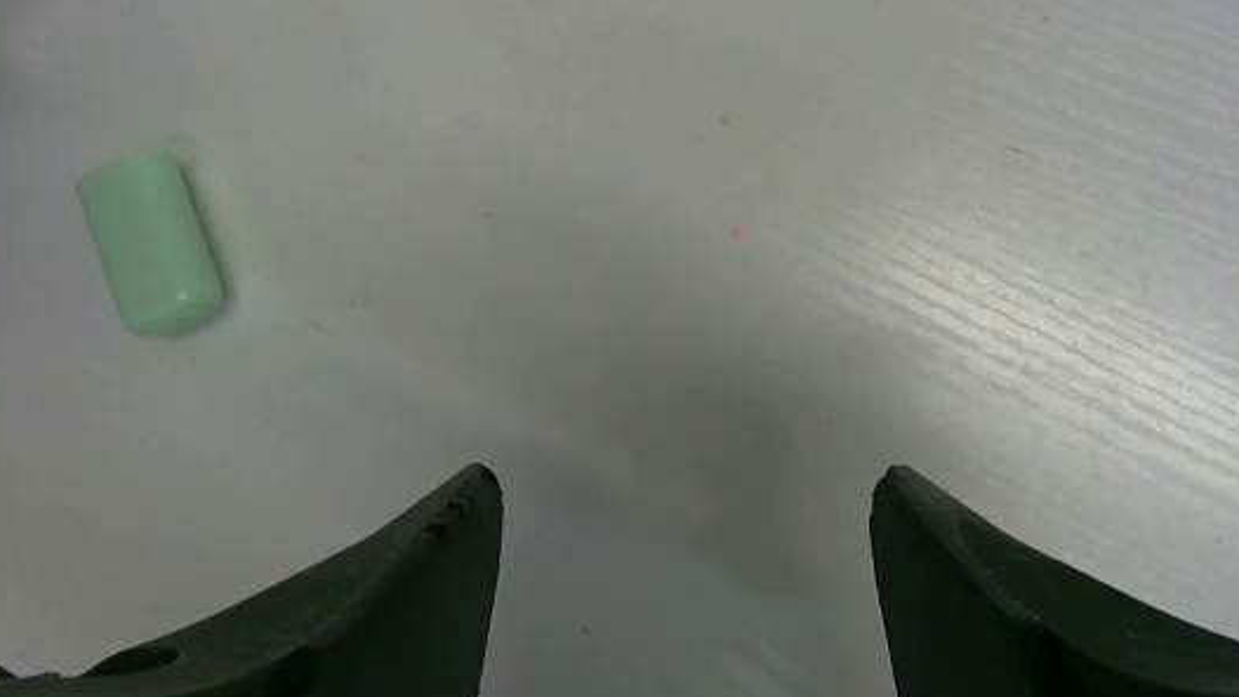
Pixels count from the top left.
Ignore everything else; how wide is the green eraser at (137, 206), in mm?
My estimate is 23 mm.

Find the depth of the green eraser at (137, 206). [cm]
Maybe 21.1 cm.

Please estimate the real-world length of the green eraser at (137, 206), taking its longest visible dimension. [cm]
4.2 cm or so.

